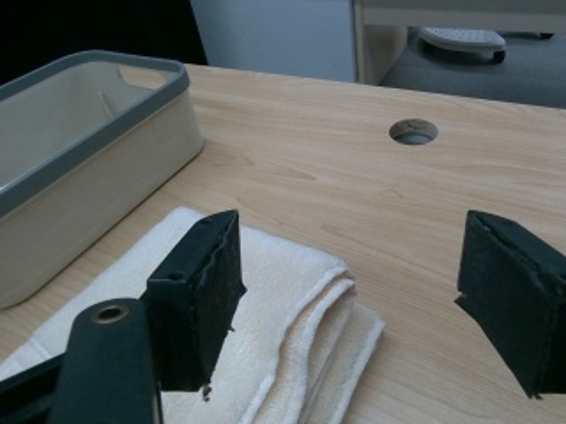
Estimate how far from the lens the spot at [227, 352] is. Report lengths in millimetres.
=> about 202 mm
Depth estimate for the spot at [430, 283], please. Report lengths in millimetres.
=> about 256 mm
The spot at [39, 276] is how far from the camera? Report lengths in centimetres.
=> about 31.6 cm
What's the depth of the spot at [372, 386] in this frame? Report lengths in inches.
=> about 8.5 in
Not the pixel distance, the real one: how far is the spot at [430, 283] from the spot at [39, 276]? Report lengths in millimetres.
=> about 296 mm
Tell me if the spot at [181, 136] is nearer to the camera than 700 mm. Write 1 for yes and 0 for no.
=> 1
